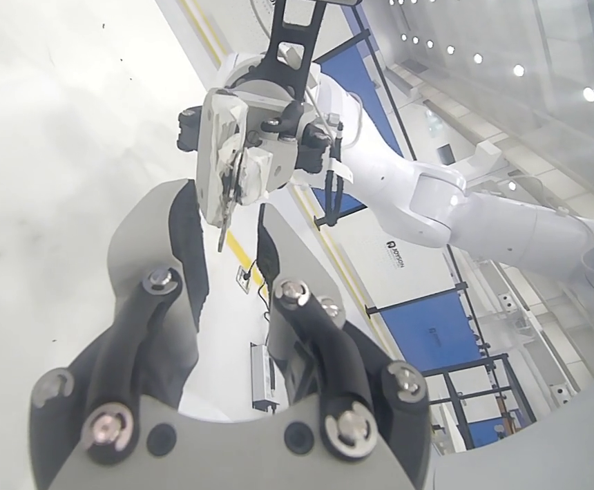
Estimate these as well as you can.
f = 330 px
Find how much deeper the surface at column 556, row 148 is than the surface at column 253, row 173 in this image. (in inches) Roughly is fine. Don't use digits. two hundred seventeen inches
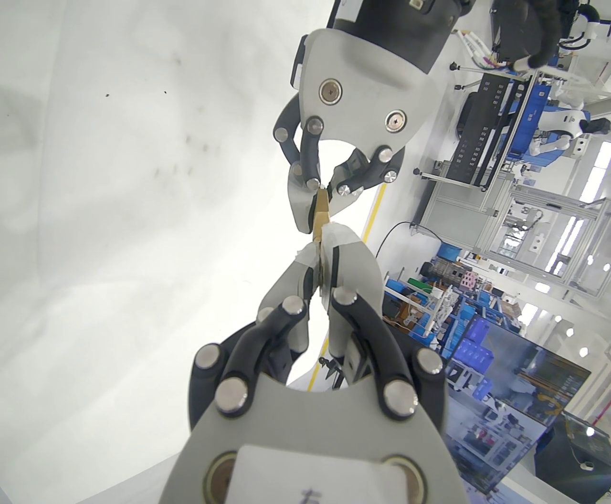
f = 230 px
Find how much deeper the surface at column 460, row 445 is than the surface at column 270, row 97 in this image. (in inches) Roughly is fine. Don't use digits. sixty-three inches
